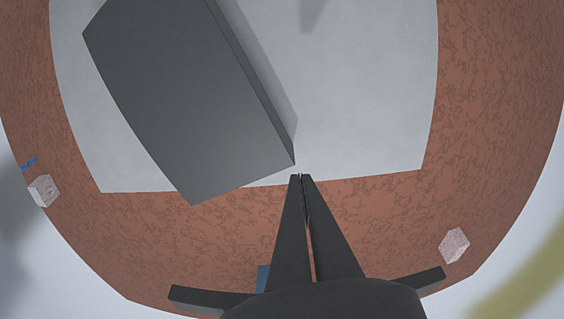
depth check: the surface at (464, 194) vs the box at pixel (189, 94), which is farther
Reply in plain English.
Farther: the surface at (464, 194)
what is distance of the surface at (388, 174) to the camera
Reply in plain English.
The depth is 4.5 feet.
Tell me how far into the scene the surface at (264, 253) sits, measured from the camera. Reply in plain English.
Estimated at 5.9 feet.
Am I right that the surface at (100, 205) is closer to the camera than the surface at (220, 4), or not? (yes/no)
No.
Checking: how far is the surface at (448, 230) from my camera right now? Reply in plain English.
That's 5.8 feet.
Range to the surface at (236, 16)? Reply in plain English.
Its depth is about 0.5 feet.
